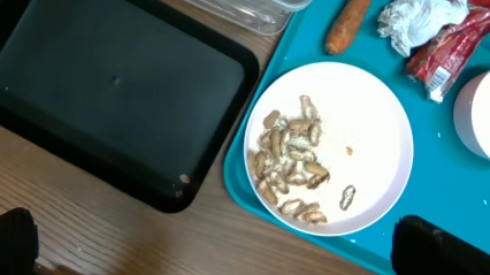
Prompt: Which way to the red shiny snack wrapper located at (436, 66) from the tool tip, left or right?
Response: right

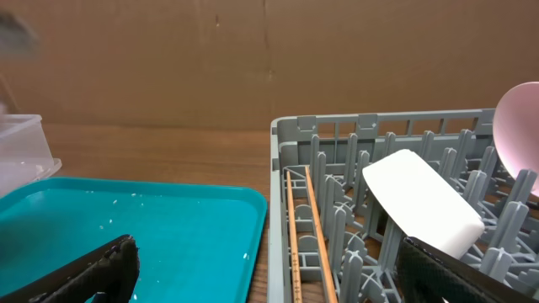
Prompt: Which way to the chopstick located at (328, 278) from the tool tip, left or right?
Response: right

